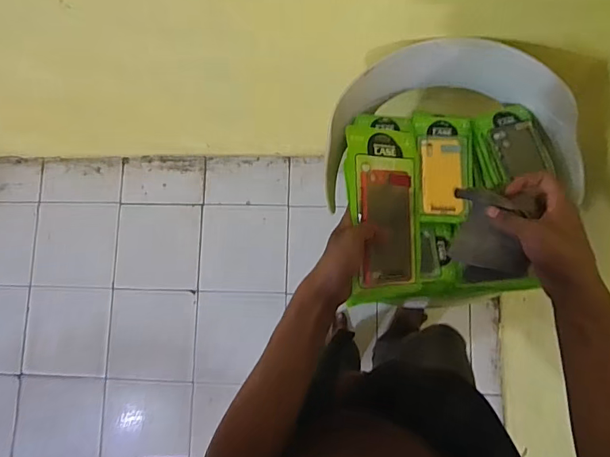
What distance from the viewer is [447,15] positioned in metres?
0.78

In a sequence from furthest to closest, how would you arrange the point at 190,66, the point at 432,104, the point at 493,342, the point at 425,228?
1. the point at 493,342
2. the point at 190,66
3. the point at 432,104
4. the point at 425,228

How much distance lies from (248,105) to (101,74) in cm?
43.6

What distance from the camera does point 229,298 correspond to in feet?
5.05

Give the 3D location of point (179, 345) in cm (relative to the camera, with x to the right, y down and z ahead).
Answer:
(-42.7, 39.9, 151.7)

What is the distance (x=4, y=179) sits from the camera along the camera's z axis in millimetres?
1620

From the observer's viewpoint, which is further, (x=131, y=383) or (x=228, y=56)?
(x=131, y=383)

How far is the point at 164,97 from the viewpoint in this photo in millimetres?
1335

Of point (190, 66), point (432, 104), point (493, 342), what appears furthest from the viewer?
point (493, 342)

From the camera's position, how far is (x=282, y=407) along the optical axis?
0.49 m

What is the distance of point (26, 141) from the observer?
4.933 ft

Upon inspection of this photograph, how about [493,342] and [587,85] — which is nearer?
[587,85]

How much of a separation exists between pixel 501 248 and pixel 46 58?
1128 millimetres

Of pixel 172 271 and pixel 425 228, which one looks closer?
pixel 425 228

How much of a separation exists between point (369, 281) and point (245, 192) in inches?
42.31

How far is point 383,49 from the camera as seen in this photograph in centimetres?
90.0

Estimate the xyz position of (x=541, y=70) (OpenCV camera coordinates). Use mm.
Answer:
(427, -285, 808)

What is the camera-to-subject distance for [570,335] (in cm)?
45.1

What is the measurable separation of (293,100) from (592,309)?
1.18 metres

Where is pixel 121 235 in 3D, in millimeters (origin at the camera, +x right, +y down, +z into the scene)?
(-646, 25, 1576)

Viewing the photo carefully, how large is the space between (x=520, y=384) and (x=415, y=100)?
36.52 inches

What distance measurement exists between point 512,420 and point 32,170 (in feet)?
6.03

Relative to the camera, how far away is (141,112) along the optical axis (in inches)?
53.47
